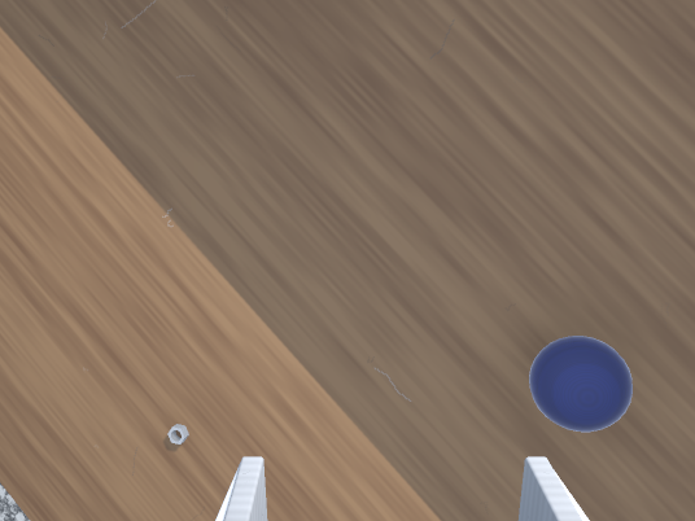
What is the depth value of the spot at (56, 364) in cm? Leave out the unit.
32.8
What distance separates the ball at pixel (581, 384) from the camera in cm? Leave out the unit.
21.9
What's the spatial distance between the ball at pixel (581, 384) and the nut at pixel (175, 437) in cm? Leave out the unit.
22.0
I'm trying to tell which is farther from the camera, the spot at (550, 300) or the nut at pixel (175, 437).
nut at pixel (175, 437)
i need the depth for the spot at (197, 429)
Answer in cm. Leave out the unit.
30.8
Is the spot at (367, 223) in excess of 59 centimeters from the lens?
No.
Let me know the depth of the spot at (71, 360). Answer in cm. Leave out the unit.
32.5
